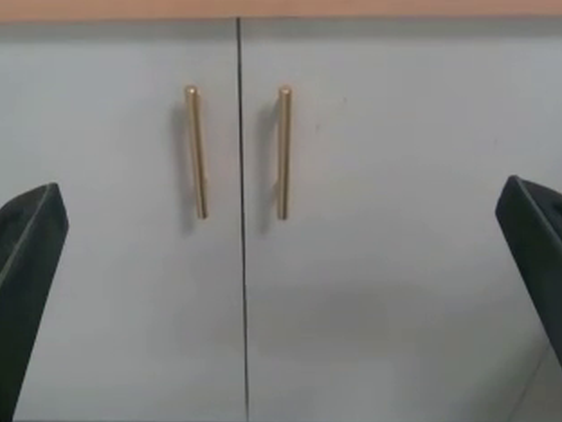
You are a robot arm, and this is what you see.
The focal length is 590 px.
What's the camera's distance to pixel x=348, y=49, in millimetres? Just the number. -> 485
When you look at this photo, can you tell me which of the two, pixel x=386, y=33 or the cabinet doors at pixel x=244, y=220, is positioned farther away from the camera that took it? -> cabinet doors at pixel x=244, y=220
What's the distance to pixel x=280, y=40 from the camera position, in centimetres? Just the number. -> 47.6
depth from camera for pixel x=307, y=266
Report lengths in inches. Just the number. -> 26.2
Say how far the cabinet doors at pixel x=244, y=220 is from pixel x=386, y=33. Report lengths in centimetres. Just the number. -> 24.0
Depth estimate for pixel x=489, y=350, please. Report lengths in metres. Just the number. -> 0.792
